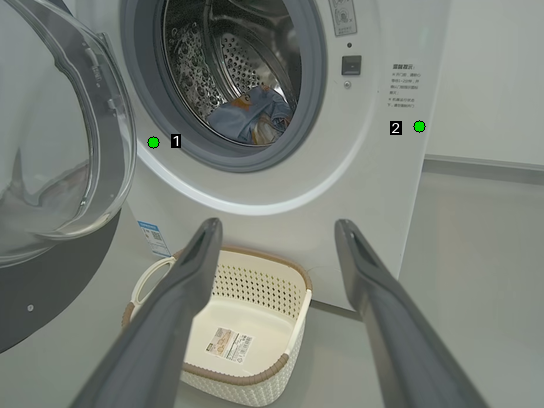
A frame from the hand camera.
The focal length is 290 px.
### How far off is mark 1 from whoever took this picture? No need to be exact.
52 centimeters

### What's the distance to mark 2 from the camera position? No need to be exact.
32 centimeters

